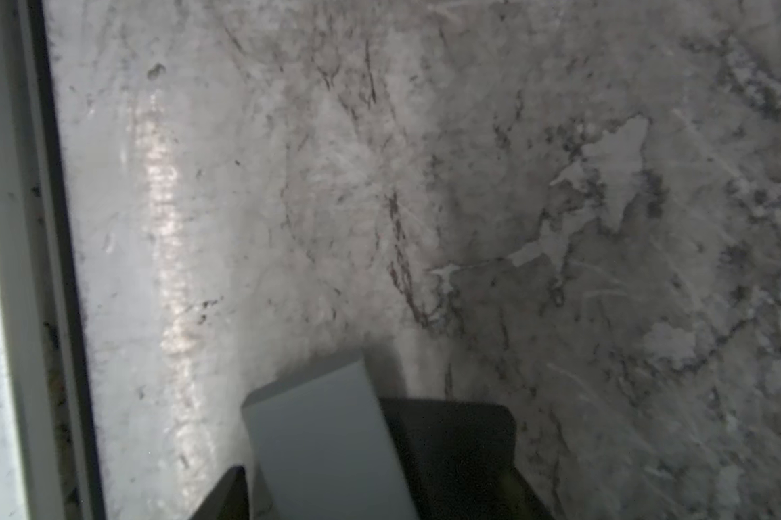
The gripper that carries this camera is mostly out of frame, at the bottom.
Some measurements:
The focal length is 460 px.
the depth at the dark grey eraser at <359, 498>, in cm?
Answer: 9 cm
